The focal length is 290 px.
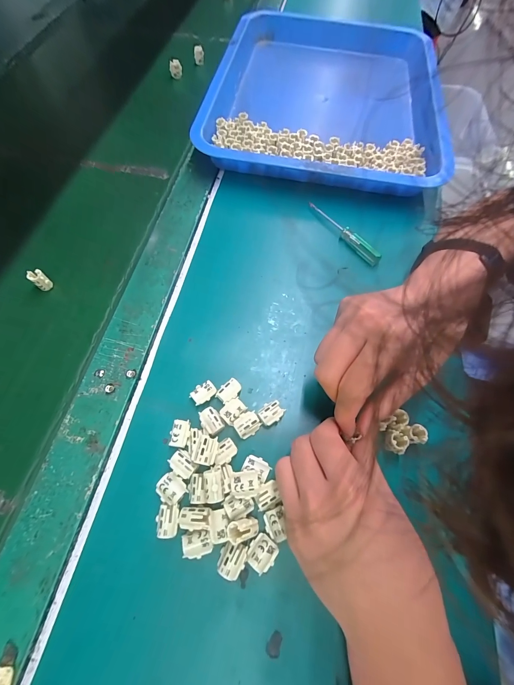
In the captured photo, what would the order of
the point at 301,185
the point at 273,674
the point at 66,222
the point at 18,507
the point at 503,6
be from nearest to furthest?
1. the point at 273,674
2. the point at 18,507
3. the point at 301,185
4. the point at 66,222
5. the point at 503,6

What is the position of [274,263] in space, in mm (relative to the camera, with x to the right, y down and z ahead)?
(21, -94, 343)

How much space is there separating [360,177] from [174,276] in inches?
9.96

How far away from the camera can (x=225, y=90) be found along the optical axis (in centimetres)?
44.0

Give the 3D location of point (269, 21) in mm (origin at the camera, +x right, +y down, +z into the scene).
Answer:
(22, -568, 508)

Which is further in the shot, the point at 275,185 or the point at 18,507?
the point at 275,185

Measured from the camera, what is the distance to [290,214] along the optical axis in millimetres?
371

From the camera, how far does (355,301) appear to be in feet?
0.727

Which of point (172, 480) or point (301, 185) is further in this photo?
point (301, 185)

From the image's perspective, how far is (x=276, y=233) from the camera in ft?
1.183

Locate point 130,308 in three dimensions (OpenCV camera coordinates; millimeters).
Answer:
(-134, -37, 305)

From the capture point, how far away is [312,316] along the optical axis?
309 millimetres

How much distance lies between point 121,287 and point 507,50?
1.952m

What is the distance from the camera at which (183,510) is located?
21.9 centimetres

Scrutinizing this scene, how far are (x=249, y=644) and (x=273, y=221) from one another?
39.9cm

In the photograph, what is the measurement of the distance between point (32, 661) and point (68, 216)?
47.9 centimetres

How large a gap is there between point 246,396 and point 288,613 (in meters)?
0.160

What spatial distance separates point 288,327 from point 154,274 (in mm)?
162

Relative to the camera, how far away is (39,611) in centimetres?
19.8

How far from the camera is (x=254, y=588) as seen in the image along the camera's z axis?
20.9 centimetres

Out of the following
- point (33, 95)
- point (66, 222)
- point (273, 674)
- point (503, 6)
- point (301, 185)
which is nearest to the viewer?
point (273, 674)

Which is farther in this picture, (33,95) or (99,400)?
(33,95)

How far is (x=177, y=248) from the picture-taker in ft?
1.112
